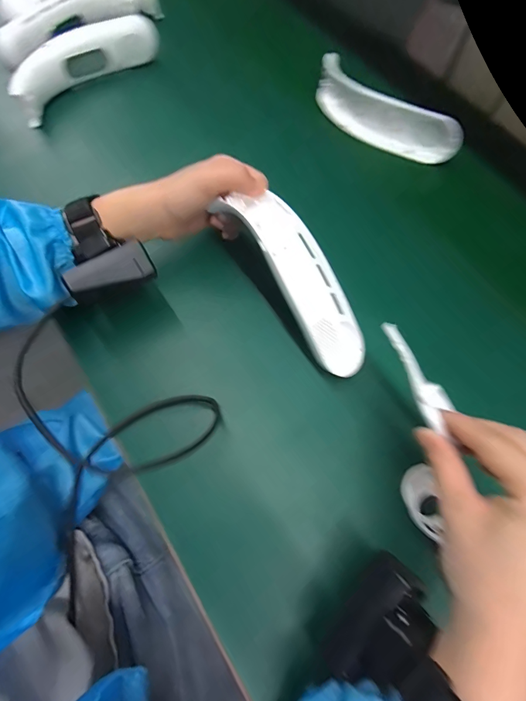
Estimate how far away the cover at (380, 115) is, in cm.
44.0
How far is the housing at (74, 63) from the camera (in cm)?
45.3
